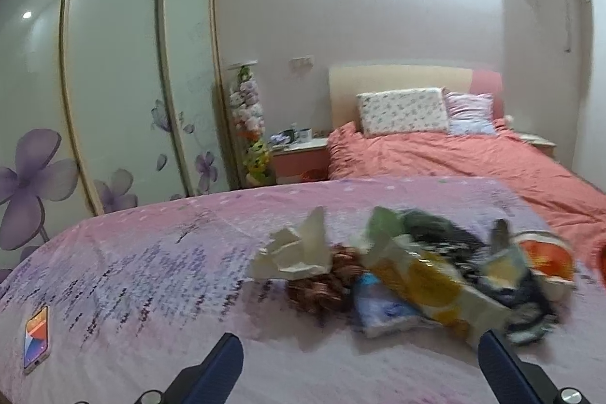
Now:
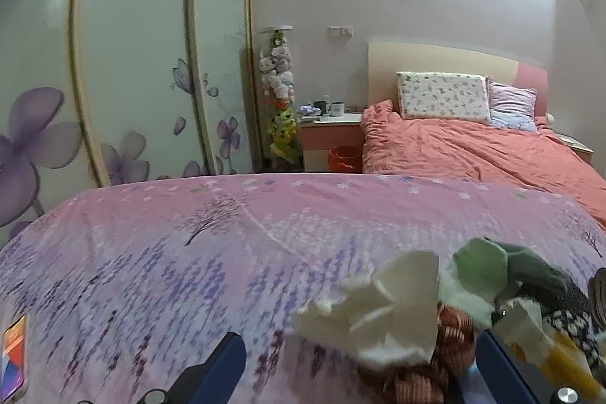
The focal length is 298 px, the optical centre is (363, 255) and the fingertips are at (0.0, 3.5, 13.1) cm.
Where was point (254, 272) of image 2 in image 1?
[226, 251]
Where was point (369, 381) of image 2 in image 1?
[292, 295]
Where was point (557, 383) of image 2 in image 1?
[421, 281]
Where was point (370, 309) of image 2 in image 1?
[285, 244]
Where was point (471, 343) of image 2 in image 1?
[356, 262]
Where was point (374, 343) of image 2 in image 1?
[290, 265]
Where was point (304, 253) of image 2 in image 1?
[261, 236]
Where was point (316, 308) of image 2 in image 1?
[258, 254]
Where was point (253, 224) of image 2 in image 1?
[225, 224]
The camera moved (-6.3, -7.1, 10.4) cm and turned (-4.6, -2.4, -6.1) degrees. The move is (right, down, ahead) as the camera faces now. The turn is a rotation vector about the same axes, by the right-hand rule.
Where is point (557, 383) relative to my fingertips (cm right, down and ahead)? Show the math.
Same point in image 1: (421, 281)
Lens distortion: too large to triangulate
Depth ≈ 14.4 cm
Right of the camera ≈ 12.2 cm
Down from the camera ≈ 8.0 cm
From the fingertips = (right, down, depth) - fingertips = (12.2, 8.0, 14.4) - (0.0, 3.5, 13.1) = (12.2, 4.5, 1.3) cm
Would the fingertips close on that exact spot? no
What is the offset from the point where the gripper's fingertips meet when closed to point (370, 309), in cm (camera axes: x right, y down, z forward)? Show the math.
Same point in image 1: (285, 244)
Lens distortion: small
With the camera's turn undone = (285, 244) rotated by (4.6, 2.4, 6.1) degrees = (301, 213)
Parallax in y = 213 - 309 = -96 px
Pixels from centre = 213 - 255 = -42 px
Depth = (focal length × move down - pixels from centre × move ahead) / parallax = (298 × (-7.1) - (-42) × 10.4) / (-96) = (-2115.8 - (-436.8)) / (-96) = -1679 / (-96) = 17.5 cm
Right of the camera = (x - centre x) × depth / focal length = (370 - 363) × 17.5 / 298 = 0.4 cm
Down from the camera = (y - centre y) × depth / focal length = (309 - 255) × 17.5 / 298 = 3.2 cm
From the fingertips = (right, down, depth) - fingertips = (0.4, 3.2, 17.5) - (0.0, 3.5, 13.1) = (0.4, -0.3, 4.4) cm
Would the fingertips close on that exact spot? no
